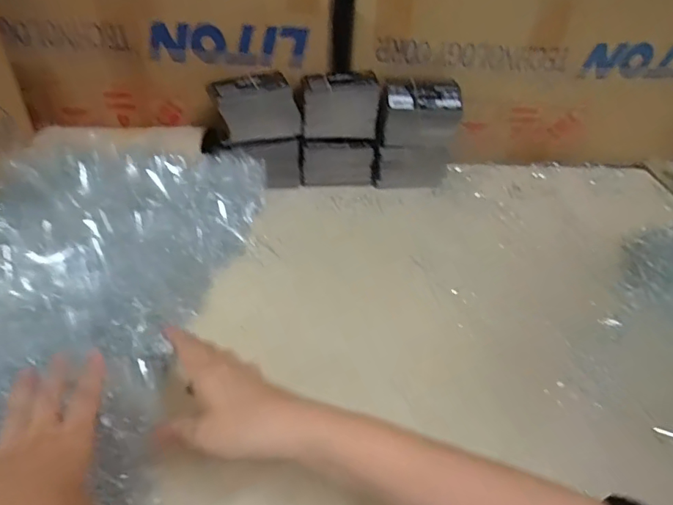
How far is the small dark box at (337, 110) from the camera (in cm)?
68.6
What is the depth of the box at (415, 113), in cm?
69.3
